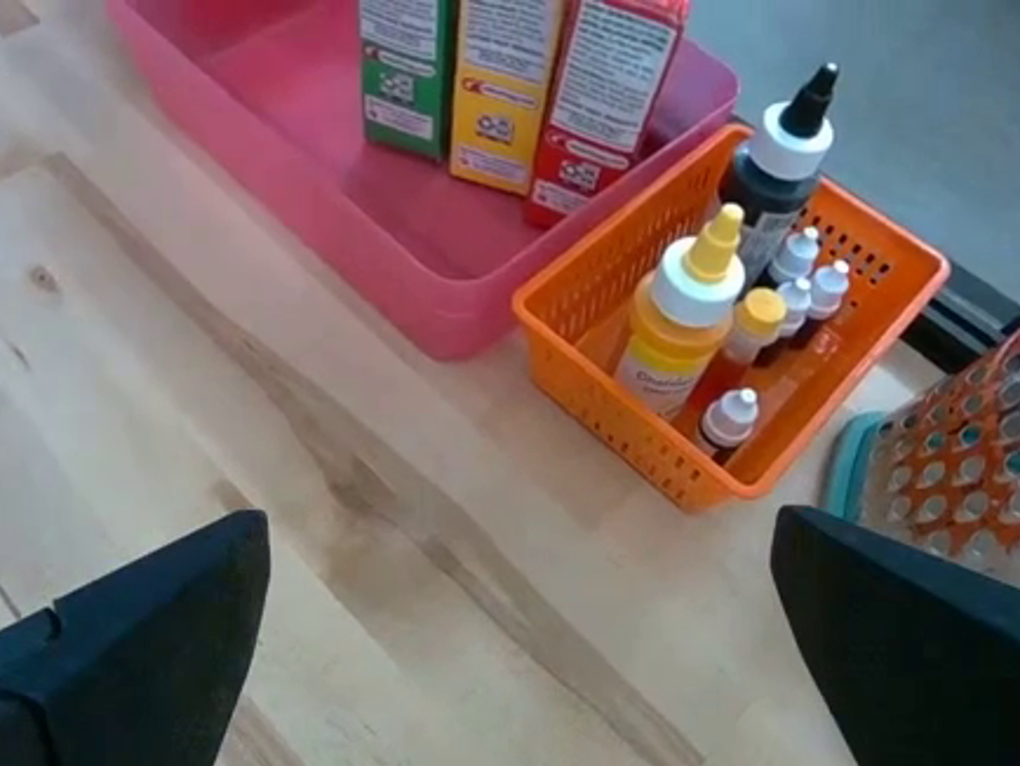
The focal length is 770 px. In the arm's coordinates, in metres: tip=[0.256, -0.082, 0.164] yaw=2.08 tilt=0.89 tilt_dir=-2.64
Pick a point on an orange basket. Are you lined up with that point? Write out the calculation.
Orange basket: pixel (574, 297)
Going straight down, the gripper lands at: (489, 735)
Error right in the picture: about 0.035 m
Error up in the picture: about 0.165 m
Picture right, in the arm's axes = (cos(yaw), sin(yaw)) = (cos(2.08), sin(2.08)) = (-0.487, 0.873)
Picture up, in the arm's axes = (-sin(yaw), cos(yaw)) = (-0.873, -0.487)
Move = error right * picture right + error up * picture up = 0.035 * (-0.487, 0.873) + 0.165 * (-0.873, -0.487) = (-0.161, -0.050) m
Goal = tip + move = (0.256, -0.082) + (-0.161, -0.050) = (0.095, -0.132) m
Length of the move = sqrt((-0.161)^2 + (-0.050)^2) = 0.169 m
Lined up (within 0.02 m)? 0.169 >= 0.02, so no
